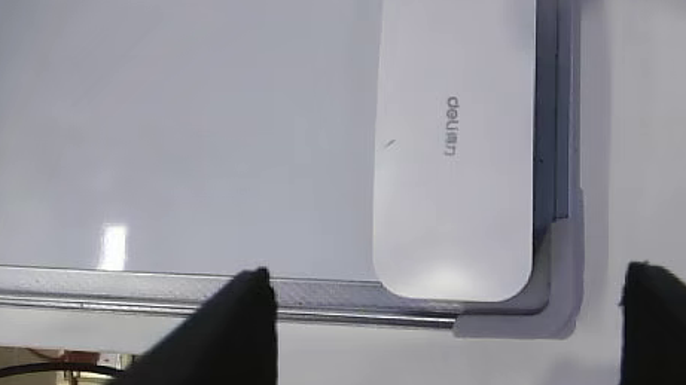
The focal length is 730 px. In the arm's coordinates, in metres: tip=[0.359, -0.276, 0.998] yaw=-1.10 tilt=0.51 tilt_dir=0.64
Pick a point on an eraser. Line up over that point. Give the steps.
Eraser: pixel (456, 128)
Spot straight below the gripper: (475, 259)
Gap right in the picture ≈ -0.008 m
Gap up in the picture ≈ 0.051 m
Picture right, in the arm's axes = (cos(yaw), sin(yaw)) = (cos(-1.10), sin(-1.10)) = (0.454, -0.891)
Picture up, in the arm's axes = (-sin(yaw), cos(yaw)) = (0.891, 0.454)
Move = gap right * picture right + gap up * picture up = -0.008 * (0.454, -0.891) + 0.051 * (0.891, 0.454) = (0.042, 0.030) m
Goal = tip + move = (0.359, -0.276) + (0.042, 0.030) = (0.401, -0.246) m
Distance to move = sqrt(0.042^2 + 0.030^2) = 0.052 m
Lined up already (within 0.02 m)? 0.052 >= 0.02, so no
